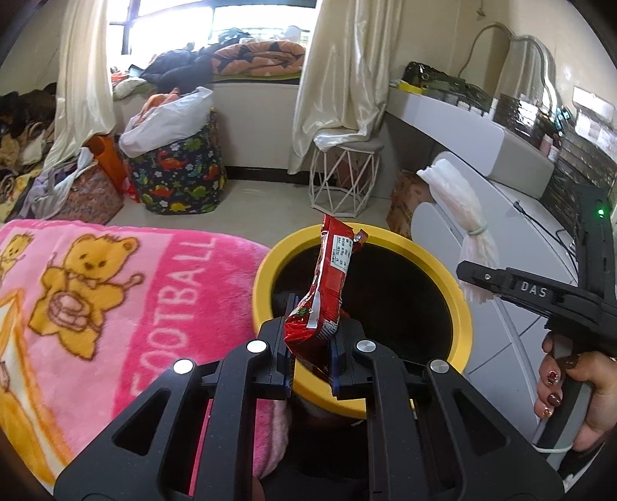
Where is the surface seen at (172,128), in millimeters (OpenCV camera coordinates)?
(-585, -499, 810)

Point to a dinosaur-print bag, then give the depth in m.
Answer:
[181,174], 0.963 m

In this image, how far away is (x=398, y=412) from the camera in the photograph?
0.156ft

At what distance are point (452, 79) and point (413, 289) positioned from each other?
1.236 m

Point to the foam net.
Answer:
(463, 200)

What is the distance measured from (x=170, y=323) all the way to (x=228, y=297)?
0.253 ft

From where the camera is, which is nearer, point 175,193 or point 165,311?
point 165,311

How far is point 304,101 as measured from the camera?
105.0 cm

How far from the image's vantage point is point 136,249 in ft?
0.928

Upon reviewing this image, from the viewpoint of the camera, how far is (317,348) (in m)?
0.085

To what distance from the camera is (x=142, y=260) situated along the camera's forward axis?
0.890ft

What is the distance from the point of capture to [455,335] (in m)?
0.234

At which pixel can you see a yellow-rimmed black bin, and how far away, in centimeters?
(266, 270), 26.6 centimeters

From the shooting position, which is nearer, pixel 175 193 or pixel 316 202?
pixel 175 193

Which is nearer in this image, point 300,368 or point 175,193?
point 300,368

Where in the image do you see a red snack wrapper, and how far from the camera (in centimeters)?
(328, 285), 10.1 centimeters

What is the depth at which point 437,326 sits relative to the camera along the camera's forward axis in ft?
0.914

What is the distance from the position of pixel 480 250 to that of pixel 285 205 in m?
1.230

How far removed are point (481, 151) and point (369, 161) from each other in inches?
28.67

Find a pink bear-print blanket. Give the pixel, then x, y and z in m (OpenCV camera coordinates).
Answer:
[116, 301], at (-0.243, 0.072, 0.220)

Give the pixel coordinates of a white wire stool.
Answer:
(343, 177)

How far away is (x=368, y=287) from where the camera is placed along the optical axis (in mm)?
393

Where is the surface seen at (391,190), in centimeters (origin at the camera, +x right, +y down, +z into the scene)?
(55.2, -36.1, 149.6)
